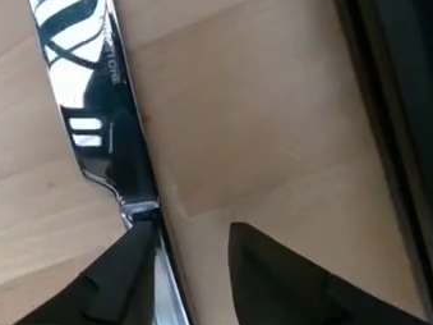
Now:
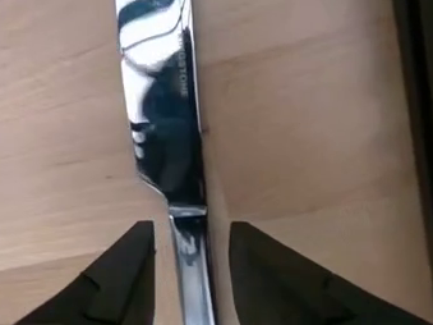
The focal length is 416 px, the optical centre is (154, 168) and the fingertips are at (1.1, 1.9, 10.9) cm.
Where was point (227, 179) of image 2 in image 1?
[176, 167]
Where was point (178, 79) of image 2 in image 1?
[107, 66]
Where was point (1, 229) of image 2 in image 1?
out of view
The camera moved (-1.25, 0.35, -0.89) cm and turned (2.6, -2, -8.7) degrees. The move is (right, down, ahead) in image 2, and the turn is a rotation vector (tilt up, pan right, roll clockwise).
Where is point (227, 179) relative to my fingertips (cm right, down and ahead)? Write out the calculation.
Match in image 1: (176, 167)
Lens distortion: small
Without the rotation = (176, 167) rotated by (-2.6, 2, 8.7) degrees = (189, 190)
Disparity in x = 189 − 227 = -38 px
Pixels from centre = 189 − 154 = 35 px
Depth = (focal length × move right − pixels from centre × move ahead) / disparity = (416 × (-1.25) − 35 × (-0.89)) / (-38) = (-520 − (-31.15)) / (-38) = -488.85 / (-38) = 12.9 cm
Right of the camera = (x − centre x) × depth / focal length = (227 − 154) × 12.9 / 416 = 2.3 cm
Down from the camera = (y − centre y) × depth / focal length = (179 − 168) × 12.9 / 416 = 0.3 cm
From the fingertips = (right, down, depth) − fingertips = (2.3, 0.3, 12.9) − (1.1, 1.9, 10.9) = (1.2, -1.6, 2.0) cm
Is that point where the fingertips would close? no
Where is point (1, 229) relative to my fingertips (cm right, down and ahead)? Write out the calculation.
Match in image 1: out of view, so can't triangulate
Estimated depth ≈ 14.4 cm
Right of the camera = (x − centre x) × depth / focal length = (1 − 154) × 14.4 / 416 = -5.3 cm
Down from the camera = (y − centre y) × depth / focal length = (229 − 168) × 14.4 / 416 = 2.1 cm
From the fingertips = (right, down, depth) − fingertips = (-5.3, 2.1, 14.4) − (1.1, 1.9, 10.9) = (-6.4, 0.2, 3.5) cm
Is that point where the fingertips would close? no
